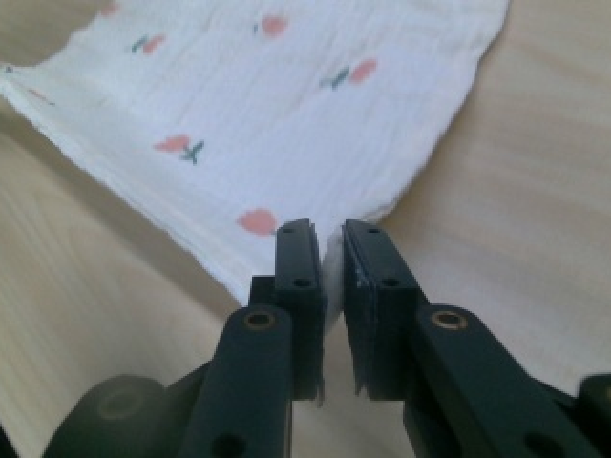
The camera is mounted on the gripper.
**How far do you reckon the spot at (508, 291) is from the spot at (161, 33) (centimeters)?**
Approximately 25.0 cm

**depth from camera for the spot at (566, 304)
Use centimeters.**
Approximately 13.1 cm

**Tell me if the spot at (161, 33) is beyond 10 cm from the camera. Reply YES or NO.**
YES

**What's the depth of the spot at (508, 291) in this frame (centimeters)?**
Approximately 13.7 cm

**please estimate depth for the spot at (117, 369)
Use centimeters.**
Approximately 15.6 cm

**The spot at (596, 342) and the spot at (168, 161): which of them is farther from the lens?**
The spot at (168, 161)

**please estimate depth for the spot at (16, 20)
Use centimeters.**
Approximately 33.9 cm

